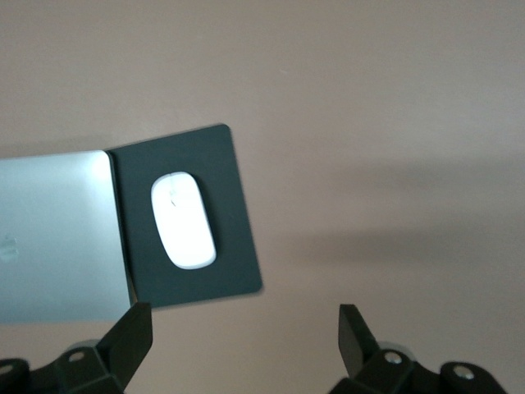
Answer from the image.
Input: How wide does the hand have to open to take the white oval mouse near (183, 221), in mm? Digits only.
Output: 59
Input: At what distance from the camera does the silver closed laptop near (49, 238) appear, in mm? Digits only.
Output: 387
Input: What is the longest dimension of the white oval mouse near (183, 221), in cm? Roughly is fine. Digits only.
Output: 12
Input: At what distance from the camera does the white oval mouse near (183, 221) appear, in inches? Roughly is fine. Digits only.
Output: 14
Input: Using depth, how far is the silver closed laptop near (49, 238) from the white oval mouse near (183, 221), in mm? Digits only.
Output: 174
